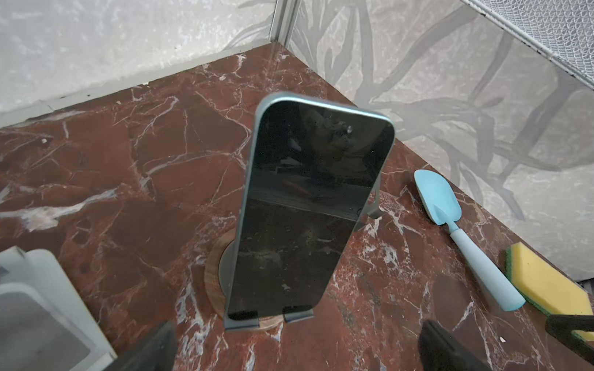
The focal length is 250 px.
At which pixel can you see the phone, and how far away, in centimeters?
(309, 211), 13.3 centimeters

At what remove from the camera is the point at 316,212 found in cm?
13.5

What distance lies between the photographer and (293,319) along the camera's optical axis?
0.600ft

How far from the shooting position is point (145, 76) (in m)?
0.326

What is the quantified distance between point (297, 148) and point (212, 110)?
10.36 inches

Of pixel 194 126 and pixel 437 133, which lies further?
pixel 437 133

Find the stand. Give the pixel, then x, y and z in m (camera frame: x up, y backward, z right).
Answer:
(214, 279), at (-0.078, -0.215, -0.072)

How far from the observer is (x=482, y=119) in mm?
412

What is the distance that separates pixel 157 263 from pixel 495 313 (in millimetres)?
392

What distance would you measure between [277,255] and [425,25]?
430 millimetres

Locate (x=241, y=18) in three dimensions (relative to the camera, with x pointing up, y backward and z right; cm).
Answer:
(27.4, -44.4, -9.8)

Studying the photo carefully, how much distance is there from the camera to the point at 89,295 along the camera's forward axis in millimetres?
186

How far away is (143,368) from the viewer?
0.074m

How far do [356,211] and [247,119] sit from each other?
0.247 m

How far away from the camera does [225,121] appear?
0.331 metres

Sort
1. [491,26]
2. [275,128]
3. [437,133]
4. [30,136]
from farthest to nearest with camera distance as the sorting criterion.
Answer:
[437,133] > [491,26] > [30,136] > [275,128]

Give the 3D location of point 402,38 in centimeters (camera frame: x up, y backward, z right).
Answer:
(23.1, -42.3, 17.9)

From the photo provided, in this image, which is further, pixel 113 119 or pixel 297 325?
pixel 113 119

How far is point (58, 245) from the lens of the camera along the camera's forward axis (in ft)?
0.645
